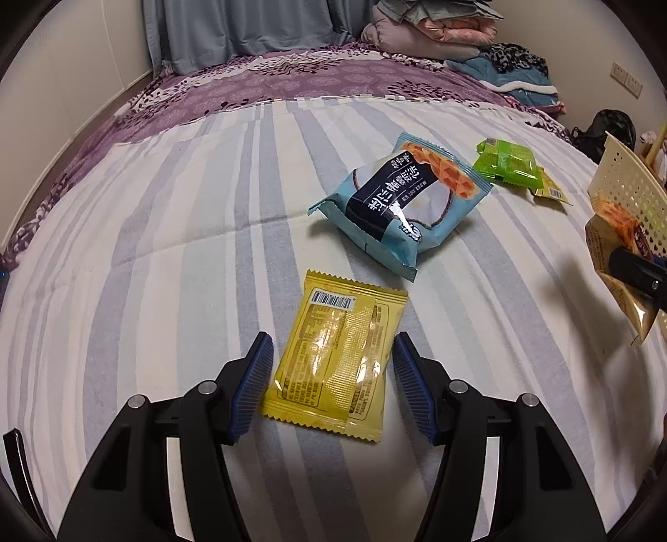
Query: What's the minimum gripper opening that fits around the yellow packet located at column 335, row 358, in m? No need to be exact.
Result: 0.05 m
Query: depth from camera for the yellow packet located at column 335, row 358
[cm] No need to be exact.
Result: 11 cm
